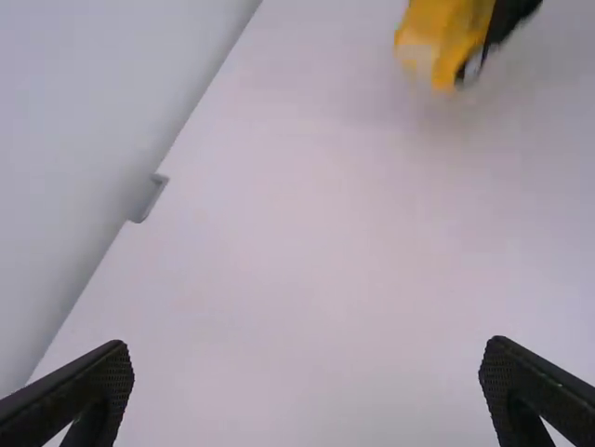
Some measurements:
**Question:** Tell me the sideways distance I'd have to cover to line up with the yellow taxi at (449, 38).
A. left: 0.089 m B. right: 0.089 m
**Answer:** B

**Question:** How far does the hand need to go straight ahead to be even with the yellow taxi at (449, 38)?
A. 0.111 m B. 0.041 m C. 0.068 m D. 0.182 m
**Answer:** D

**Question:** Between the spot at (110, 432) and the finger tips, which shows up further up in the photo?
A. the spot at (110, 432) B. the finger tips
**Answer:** B

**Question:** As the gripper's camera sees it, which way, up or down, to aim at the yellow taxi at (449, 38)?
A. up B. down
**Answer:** A

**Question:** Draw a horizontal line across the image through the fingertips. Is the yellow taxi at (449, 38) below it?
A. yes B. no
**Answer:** B

